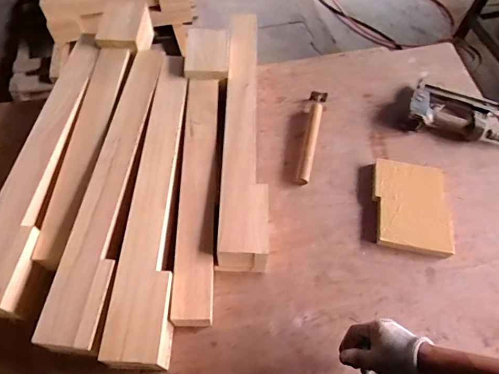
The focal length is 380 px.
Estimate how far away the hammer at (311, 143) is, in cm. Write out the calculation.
Opposite edges: (319, 91), (298, 183)
Physical span parallel to the image plane ≈ 23.4 cm
Apparent span = √((319 − 298)² + (183 − 91)²) = 94 px
Distance = focal length × physical span / apparent span = 380 × 23.4 / 94 = 94.6 cm
